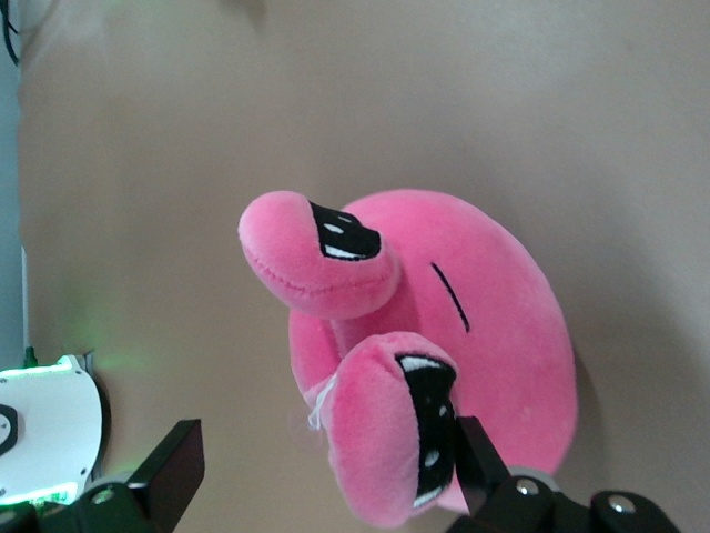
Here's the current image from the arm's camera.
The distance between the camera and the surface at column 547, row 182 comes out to 28.9 centimetres.
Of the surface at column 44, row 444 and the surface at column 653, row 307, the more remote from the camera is the surface at column 44, row 444.
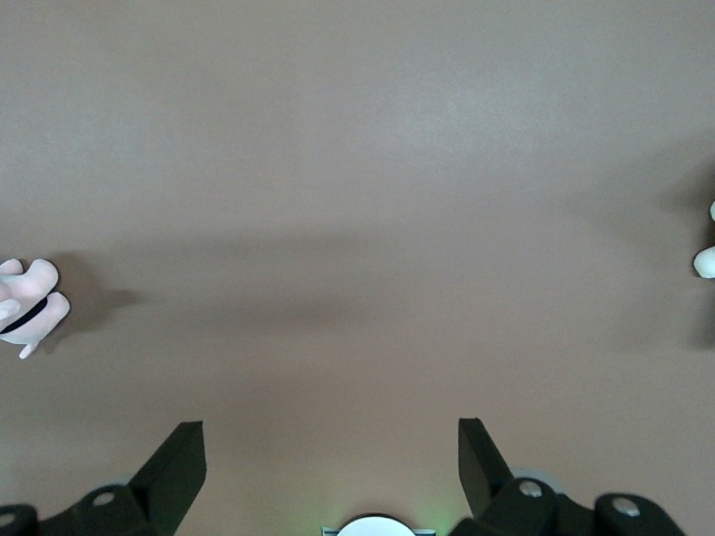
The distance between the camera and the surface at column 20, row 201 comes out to 61.0 centimetres.
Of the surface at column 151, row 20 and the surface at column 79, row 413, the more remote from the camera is the surface at column 79, row 413.
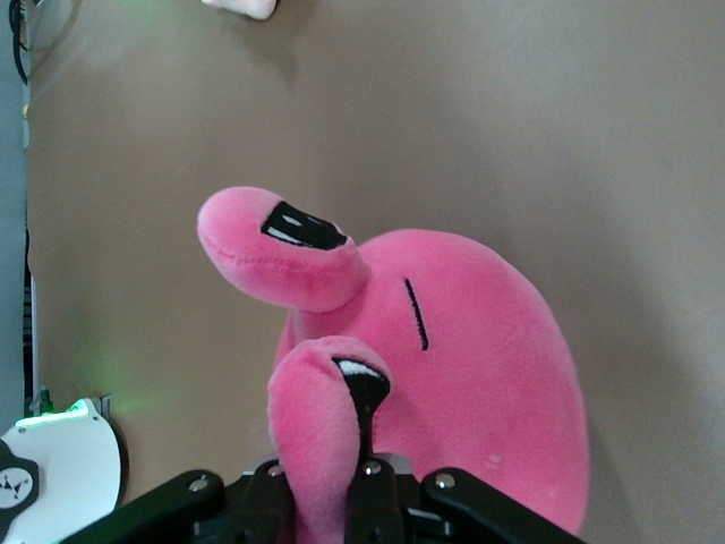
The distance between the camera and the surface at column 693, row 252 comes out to 27.8 centimetres.
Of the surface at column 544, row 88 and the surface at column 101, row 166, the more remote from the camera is the surface at column 101, row 166.
